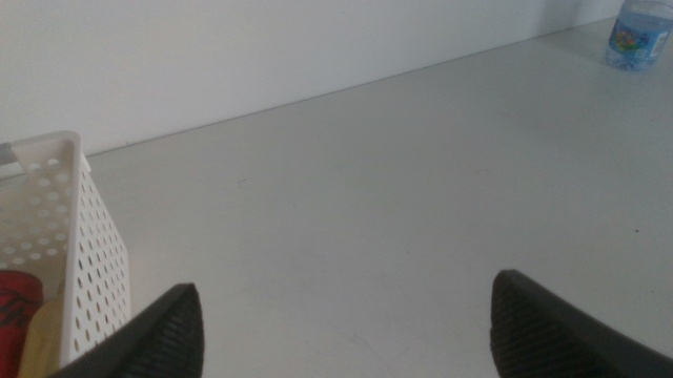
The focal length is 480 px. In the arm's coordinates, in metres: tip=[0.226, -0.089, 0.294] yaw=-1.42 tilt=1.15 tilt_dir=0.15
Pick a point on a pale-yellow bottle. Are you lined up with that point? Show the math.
Pale-yellow bottle: at (42, 344)
Spot straight below the gripper: below the image
Offset right in the image ≈ -0.221 m
Offset up in the image ≈ 0.106 m
Image right, in the arm's axes = (cos(yaw), sin(yaw)) = (cos(-1.42), sin(-1.42)) = (0.150, -0.989)
Image up, in the arm's axes = (-sin(yaw), cos(yaw)) = (0.989, 0.150)
Move = offset right × image right + offset up × image up = -0.221 × (0.150, -0.989) + 0.106 × (0.989, 0.150) = (0.072, 0.234) m
Goal = tip + move = (0.226, -0.089) + (0.072, 0.234) = (0.298, 0.145) m
Length of the move = √(0.072² + 0.234²) = 0.245 m
Lined up (within 0.02 m)? 0.245 ≥ 0.02, so no
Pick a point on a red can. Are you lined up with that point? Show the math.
Red can: at (16, 306)
Spot straight below the gripper: below the image
Offset right in the image ≈ -0.261 m
Offset up in the image ≈ 0.145 m
Image right, in the arm's axes = (cos(yaw), sin(yaw)) = (cos(-1.42), sin(-1.42)) = (0.150, -0.989)
Image up, in the arm's axes = (-sin(yaw), cos(yaw)) = (0.989, 0.150)
Move = offset right × image right + offset up × image up = -0.261 × (0.150, -0.989) + 0.145 × (0.989, 0.150) = (0.104, 0.280) m
Goal = tip + move = (0.226, -0.089) + (0.104, 0.280) = (0.330, 0.191) m
Length of the move = √(0.104² + 0.280²) = 0.299 m
Lined up (within 0.02 m)? 0.299 ≥ 0.02, so no
